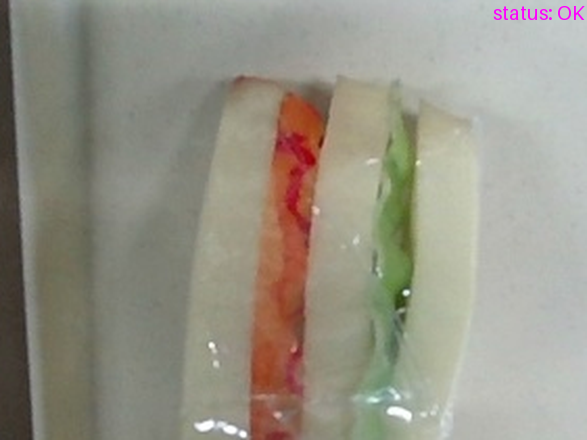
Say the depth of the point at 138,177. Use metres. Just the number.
0.187
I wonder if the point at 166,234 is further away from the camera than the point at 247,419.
yes
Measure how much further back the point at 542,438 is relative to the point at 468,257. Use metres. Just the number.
0.054
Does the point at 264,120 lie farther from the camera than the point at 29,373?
no
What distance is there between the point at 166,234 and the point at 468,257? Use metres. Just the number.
0.075
